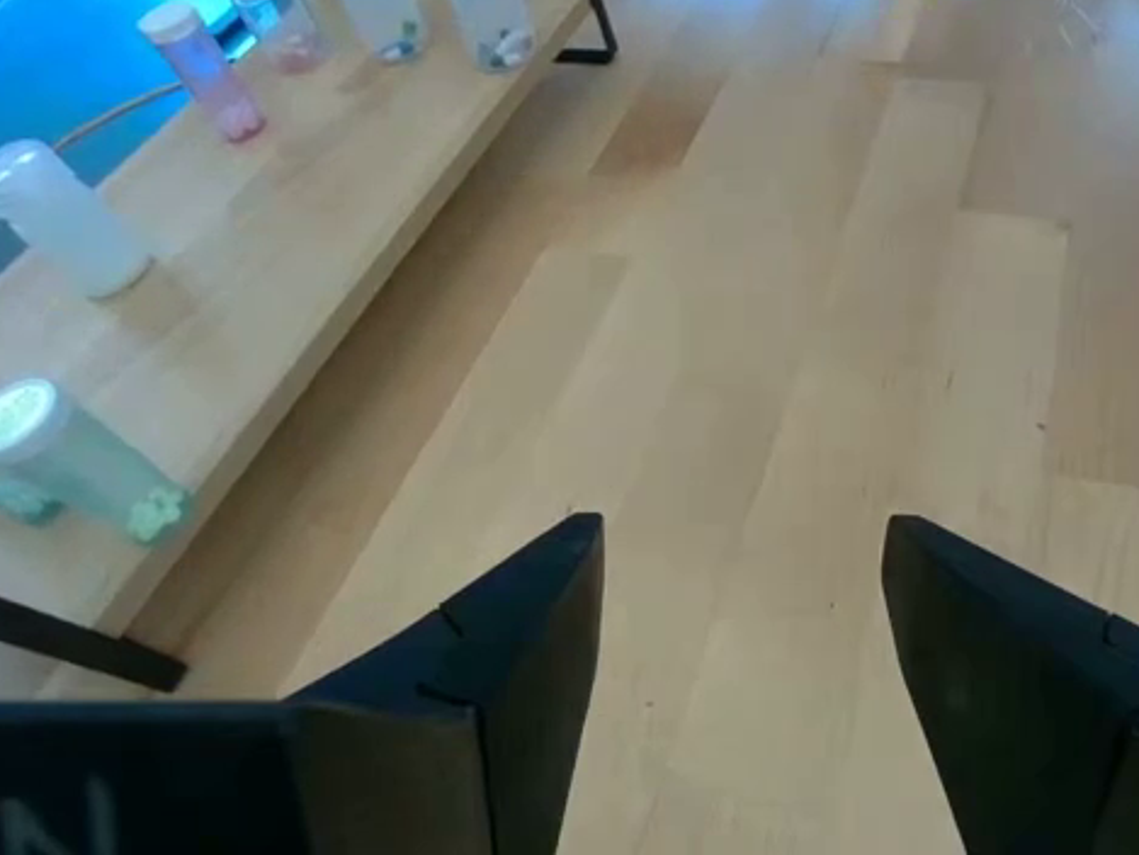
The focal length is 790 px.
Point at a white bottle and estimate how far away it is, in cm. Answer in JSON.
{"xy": [25, 185], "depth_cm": 31.2}
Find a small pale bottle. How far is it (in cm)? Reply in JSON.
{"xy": [30, 433], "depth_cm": 22.0}
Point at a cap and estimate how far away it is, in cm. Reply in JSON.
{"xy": [171, 20], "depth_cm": 35.9}
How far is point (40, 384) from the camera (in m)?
0.229
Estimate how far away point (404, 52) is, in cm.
42.3
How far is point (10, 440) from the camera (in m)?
0.219
